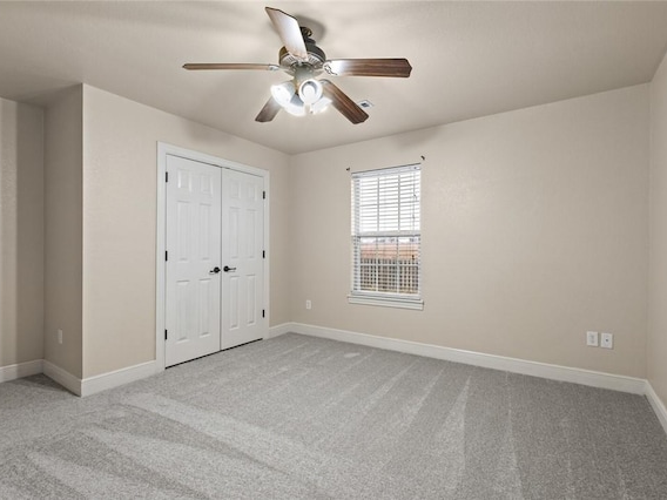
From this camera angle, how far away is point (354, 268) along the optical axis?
4.52m

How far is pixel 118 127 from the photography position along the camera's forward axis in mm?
3168

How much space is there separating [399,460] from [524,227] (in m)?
2.46

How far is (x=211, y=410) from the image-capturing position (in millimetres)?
2591

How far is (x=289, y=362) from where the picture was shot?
3690 mm

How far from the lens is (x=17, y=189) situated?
130 inches

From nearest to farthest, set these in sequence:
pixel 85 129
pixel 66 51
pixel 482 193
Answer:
pixel 66 51, pixel 85 129, pixel 482 193

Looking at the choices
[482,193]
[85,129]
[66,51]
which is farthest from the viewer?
[482,193]

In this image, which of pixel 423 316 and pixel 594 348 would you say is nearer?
pixel 594 348

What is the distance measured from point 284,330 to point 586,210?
152 inches

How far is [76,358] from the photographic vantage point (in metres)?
3.00

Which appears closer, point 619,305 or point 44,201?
point 619,305

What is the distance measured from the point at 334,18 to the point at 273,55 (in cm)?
61

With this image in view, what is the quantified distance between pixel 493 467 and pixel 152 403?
8.04ft

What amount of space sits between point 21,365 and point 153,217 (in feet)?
5.97

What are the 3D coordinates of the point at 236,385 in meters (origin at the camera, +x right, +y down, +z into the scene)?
(-0.85, 1.20, 3.07)

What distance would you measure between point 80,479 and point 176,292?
200 centimetres

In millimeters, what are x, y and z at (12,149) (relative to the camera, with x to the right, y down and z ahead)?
(-2956, -925, 3269)

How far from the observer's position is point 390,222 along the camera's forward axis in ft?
13.8

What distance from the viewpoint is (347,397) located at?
9.17 ft

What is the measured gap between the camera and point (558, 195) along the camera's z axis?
123 inches

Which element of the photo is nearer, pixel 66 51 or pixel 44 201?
pixel 66 51

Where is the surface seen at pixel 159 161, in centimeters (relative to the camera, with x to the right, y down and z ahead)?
(-172, -88, 346)
